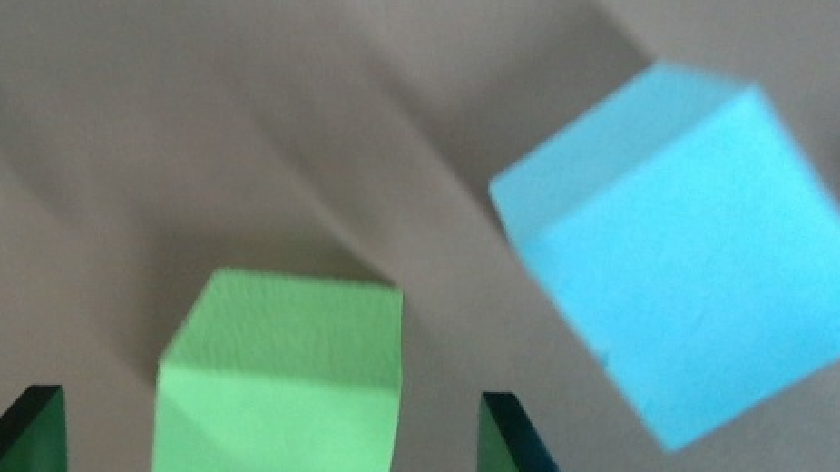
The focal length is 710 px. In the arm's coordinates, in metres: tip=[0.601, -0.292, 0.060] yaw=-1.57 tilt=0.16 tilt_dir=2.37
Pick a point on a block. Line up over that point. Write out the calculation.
Block: at (672, 220)
Going straight down, the gripper lands at: (277, 414)
Gap right in the image ≈ 0.087 m
Gap up in the image ≈ 0.049 m
Image right, in the arm's axes = (cos(yaw), sin(yaw)) = (cos(-1.57), sin(-1.57)) = (0.001, -1.000)
Image up, in the arm's axes = (-sin(yaw), cos(yaw)) = (1.000, 0.001)
Move = gap right × image right + gap up × image up = 0.087 × (0.001, -1.000) + 0.049 × (1.000, 0.001) = (0.049, -0.087) m
Target = tip + move = (0.601, -0.292) + (0.049, -0.087) = (0.650, -0.379) m
Distance to move = √(0.049² + (-0.087)²) = 0.100 m
Lined up to begin with (within 0.02 m)? 0.100 ≥ 0.02, so no
